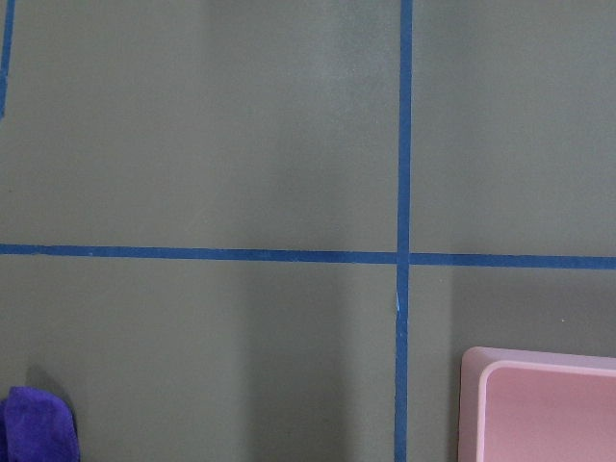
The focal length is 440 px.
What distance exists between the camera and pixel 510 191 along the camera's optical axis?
1.230 ft

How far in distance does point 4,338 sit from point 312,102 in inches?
14.75

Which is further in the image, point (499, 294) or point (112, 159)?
point (112, 159)

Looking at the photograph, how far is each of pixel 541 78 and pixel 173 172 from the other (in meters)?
0.336

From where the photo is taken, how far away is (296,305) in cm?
39.4

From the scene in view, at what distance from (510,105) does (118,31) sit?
1.231 feet

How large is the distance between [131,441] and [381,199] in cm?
31.6

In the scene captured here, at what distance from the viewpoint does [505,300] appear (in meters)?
0.369

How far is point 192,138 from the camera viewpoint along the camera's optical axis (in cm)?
41.9

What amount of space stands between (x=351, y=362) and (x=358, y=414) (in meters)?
0.044

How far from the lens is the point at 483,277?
0.373m

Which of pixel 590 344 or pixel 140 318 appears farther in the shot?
pixel 140 318

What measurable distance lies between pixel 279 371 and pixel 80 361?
0.630 feet

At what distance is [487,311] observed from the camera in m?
0.370

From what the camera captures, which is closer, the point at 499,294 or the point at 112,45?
the point at 499,294

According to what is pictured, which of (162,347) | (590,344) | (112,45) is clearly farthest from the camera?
(112,45)

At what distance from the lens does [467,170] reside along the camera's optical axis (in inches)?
15.00

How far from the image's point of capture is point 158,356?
0.408 meters

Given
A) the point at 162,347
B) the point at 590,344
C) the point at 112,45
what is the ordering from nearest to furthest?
1. the point at 590,344
2. the point at 162,347
3. the point at 112,45

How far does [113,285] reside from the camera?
420 millimetres

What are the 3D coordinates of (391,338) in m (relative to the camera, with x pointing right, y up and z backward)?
(0.070, -0.093, -0.380)

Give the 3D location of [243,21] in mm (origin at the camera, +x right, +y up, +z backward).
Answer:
(-62, 196, -420)

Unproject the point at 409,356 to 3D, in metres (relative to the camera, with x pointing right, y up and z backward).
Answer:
(0.085, -0.108, -0.377)
